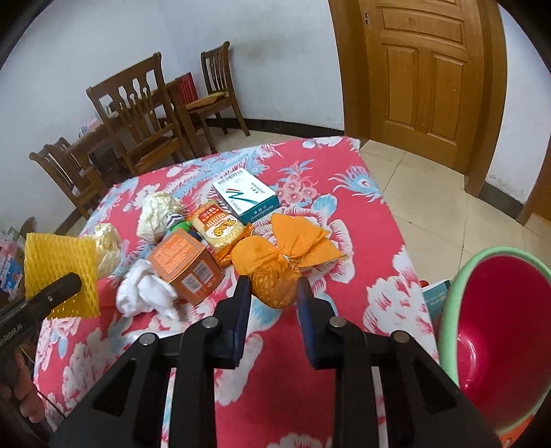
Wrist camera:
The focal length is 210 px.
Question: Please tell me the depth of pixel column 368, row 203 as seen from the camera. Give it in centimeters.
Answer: 22.3 cm

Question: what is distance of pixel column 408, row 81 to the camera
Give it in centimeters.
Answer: 86.3 cm

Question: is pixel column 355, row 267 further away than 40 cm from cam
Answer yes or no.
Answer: no

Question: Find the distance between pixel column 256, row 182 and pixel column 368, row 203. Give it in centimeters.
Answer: 13.6 cm

